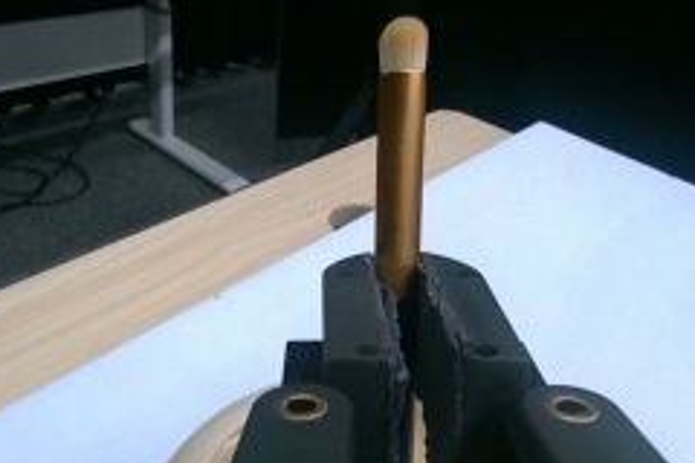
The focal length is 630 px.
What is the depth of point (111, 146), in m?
1.877
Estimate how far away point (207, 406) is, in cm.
28.4
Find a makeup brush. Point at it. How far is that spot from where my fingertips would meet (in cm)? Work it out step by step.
Where the fingertips would meet: at (395, 311), depth ≈ 11.4 cm
Makeup brush: at (403, 39), depth ≈ 8.8 cm
Ahead = object depth − fingertip depth = 8.8 − 11.4 = -2.6 cm
Right of the fingertips ≈ -0.1 cm
Down from the fingertips ≈ -4.0 cm
Straight-line distance = √(ahead² + right² + down²) = √((-2.6)² + (-0.1)² + (-4.0)²) = 4.8 cm
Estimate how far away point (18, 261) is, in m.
1.415
